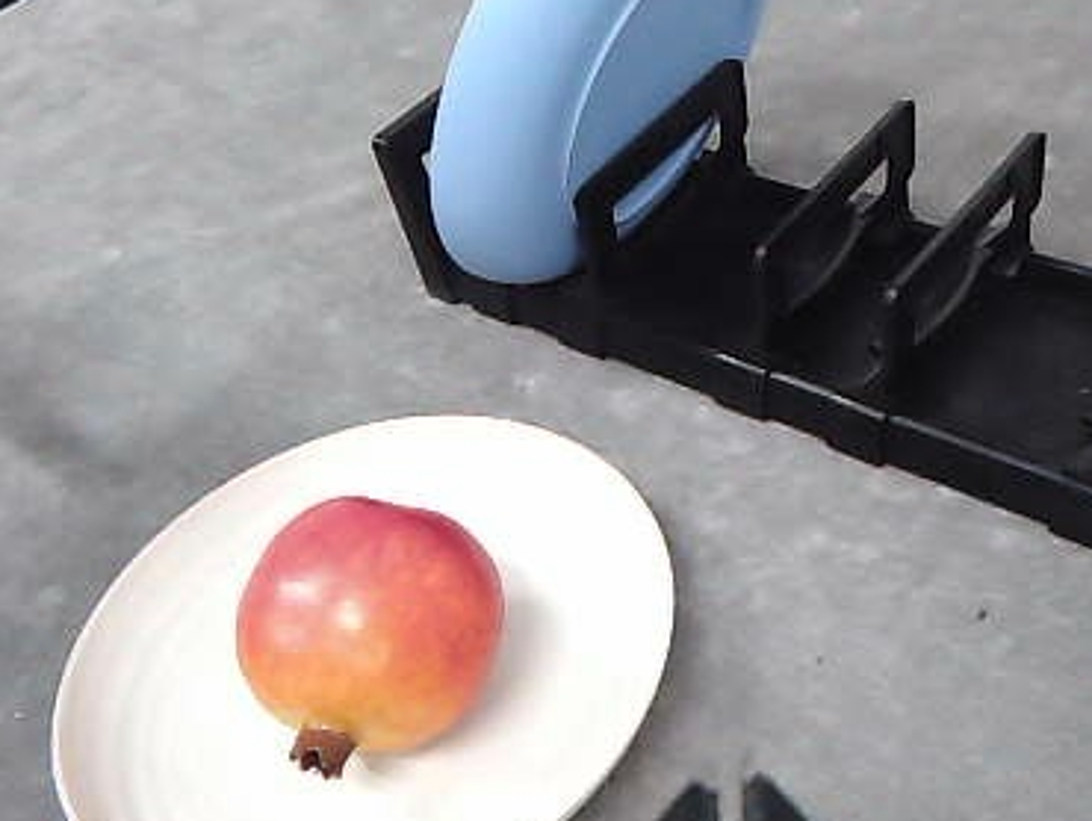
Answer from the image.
[request] How wide do my fingers need to spread to hold the pomegranate?
A. 37 millimetres B. 162 millimetres C. 18 millimetres D. 78 millimetres
[reply] D. 78 millimetres
[request] how far between the white plate near (556,556) and the grey table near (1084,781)
A. 506 millimetres B. 193 millimetres C. 821 millimetres D. 312 millimetres
[reply] B. 193 millimetres
[request] Which is further off, the grey table or the white plate?
A. the white plate B. the grey table
[reply] A. the white plate
